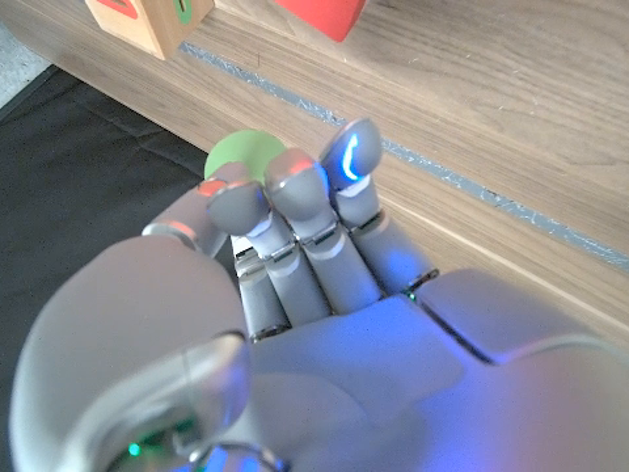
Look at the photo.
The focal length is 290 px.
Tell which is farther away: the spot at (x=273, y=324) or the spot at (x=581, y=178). spot at (x=581, y=178)
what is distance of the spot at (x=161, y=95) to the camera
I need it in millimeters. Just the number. 525
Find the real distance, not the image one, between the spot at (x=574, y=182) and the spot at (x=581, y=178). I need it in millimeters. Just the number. 7
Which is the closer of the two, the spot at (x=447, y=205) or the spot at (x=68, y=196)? spot at (x=447, y=205)
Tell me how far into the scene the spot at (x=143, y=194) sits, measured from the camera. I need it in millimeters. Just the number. 594
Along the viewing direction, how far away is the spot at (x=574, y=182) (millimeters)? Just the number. 302
